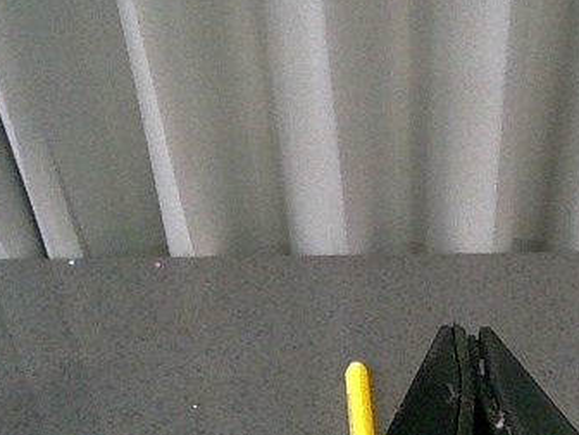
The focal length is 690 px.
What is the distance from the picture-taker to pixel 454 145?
591 mm

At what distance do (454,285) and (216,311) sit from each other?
0.669 feet

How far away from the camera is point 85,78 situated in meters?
0.625

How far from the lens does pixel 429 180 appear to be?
2.112 ft

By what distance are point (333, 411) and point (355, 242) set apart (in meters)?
0.209

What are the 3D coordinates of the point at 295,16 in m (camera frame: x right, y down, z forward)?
(0.005, -0.158, 0.540)

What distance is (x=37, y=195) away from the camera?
64.9 cm

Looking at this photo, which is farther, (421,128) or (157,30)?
(421,128)

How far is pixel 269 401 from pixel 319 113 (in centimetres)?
23.4

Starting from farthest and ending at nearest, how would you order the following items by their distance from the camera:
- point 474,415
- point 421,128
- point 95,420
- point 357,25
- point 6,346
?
1. point 421,128
2. point 6,346
3. point 357,25
4. point 95,420
5. point 474,415

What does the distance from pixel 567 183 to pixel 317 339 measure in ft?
0.909

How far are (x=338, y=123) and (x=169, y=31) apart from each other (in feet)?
0.500

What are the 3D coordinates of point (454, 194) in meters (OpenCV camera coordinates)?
(0.151, -0.021, 0.617)

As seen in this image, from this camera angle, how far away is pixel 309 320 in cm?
57.1

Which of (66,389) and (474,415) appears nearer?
(474,415)

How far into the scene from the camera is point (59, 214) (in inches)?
26.06

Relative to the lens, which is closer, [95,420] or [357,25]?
[95,420]

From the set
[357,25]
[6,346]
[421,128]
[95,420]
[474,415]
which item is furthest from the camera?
[421,128]

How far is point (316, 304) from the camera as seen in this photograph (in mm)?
588

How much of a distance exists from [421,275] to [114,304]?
0.872ft

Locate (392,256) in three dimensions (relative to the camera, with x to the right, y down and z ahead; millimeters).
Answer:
(97, 36, 641)

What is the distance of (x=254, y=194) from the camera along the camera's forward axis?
0.693m

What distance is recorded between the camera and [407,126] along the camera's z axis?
63.2 centimetres
